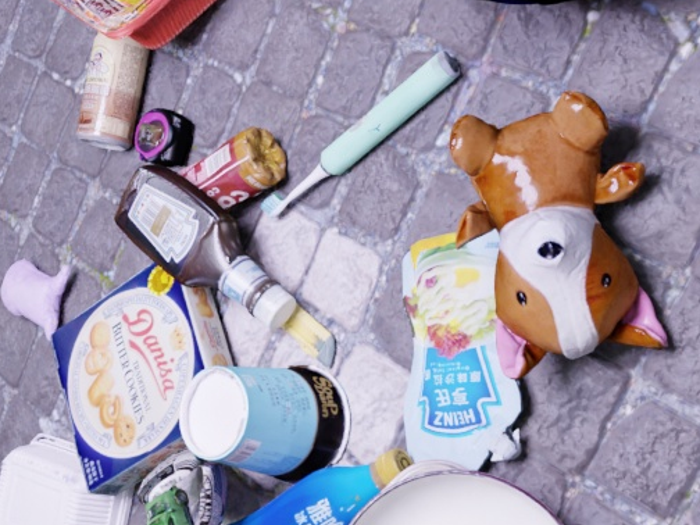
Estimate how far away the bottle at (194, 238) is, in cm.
116.2
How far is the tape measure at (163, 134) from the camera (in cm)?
127.6
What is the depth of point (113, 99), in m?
1.29
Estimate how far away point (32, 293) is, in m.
1.38
